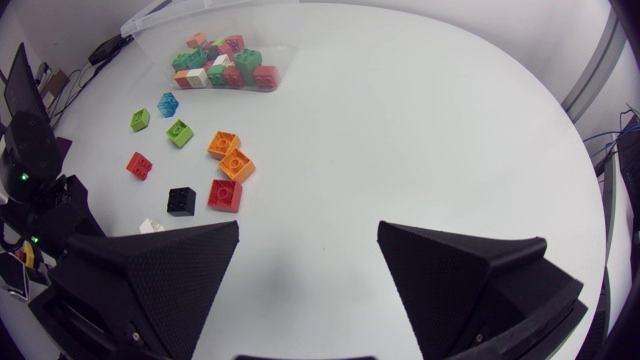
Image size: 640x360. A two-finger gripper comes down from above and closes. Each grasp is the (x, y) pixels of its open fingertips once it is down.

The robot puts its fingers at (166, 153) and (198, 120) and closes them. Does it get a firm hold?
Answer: Yes

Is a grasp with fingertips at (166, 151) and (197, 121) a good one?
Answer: Yes

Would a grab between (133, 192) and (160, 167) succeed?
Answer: No

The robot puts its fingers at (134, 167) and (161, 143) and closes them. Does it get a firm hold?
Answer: No

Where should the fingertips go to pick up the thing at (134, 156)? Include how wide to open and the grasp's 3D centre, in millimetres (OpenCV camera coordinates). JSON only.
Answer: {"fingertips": [[134, 182], [151, 155]], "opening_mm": 51, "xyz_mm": [-261, 1, 283]}

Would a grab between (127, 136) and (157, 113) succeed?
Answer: Yes

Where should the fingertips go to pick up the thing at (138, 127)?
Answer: [[142, 134], [148, 107]]

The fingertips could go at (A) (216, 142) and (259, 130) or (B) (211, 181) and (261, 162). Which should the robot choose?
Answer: B

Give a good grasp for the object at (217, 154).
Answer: [[216, 175], [264, 163]]

